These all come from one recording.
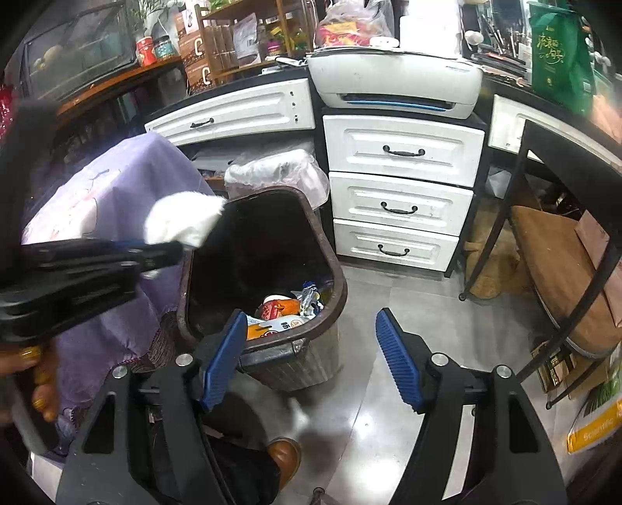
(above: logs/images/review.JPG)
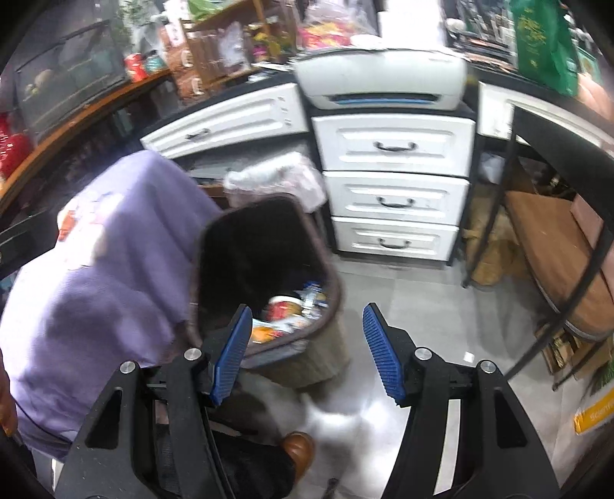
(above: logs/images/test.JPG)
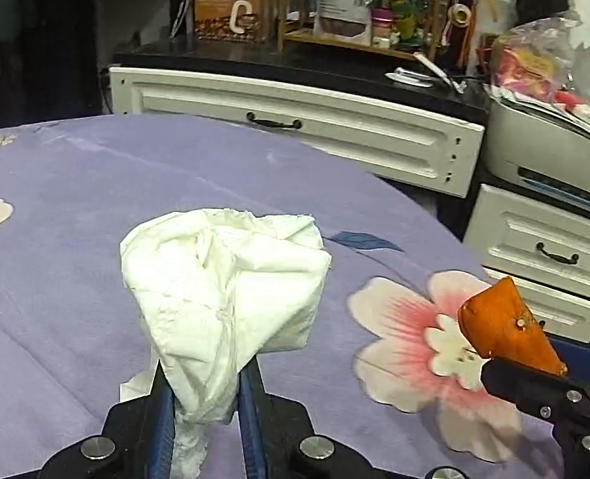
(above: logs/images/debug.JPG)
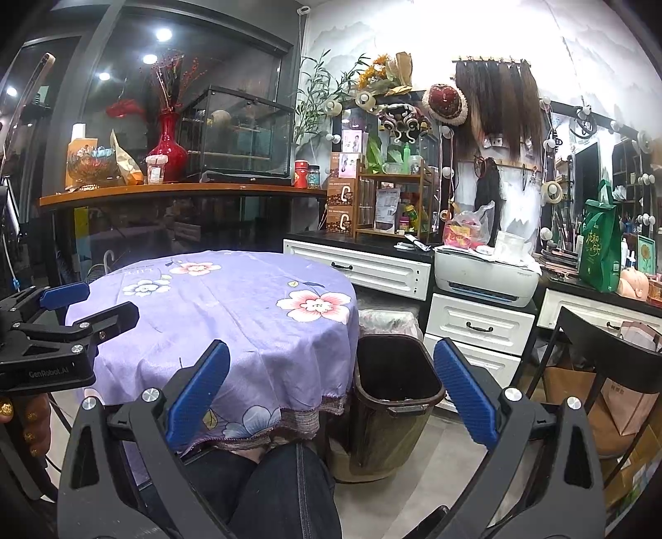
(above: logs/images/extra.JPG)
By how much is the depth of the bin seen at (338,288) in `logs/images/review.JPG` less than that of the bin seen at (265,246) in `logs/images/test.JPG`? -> 258 millimetres.
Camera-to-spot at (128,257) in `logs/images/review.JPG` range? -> About 105 millimetres.
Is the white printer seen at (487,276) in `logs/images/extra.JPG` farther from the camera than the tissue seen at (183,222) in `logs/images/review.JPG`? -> Yes.
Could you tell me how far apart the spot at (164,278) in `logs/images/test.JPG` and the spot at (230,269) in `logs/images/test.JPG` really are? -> About 208 millimetres.
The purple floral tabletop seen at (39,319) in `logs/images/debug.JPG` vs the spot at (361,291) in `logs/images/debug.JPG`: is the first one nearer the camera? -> Yes.
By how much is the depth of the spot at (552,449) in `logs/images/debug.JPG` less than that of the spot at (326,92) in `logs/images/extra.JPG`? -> 1210 millimetres.
